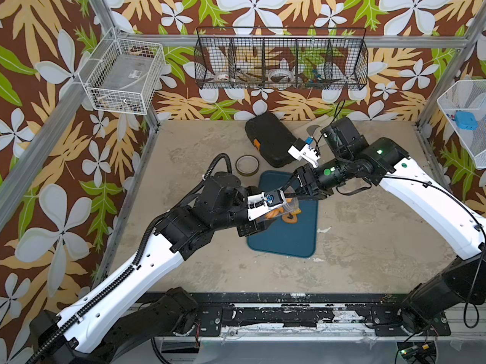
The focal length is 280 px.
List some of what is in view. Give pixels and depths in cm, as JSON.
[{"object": "black base rail", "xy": [211, 314], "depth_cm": 76.4}, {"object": "blue object in basket", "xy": [463, 120], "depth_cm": 87.7}]
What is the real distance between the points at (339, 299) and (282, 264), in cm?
18.9
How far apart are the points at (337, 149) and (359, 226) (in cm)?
46.2
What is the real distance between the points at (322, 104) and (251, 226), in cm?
72.6
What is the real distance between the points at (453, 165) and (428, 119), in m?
0.254
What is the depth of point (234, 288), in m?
0.814
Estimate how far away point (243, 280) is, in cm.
83.6
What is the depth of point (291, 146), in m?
0.685
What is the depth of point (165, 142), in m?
1.188
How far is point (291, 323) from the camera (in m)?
0.761
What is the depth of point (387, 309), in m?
0.774
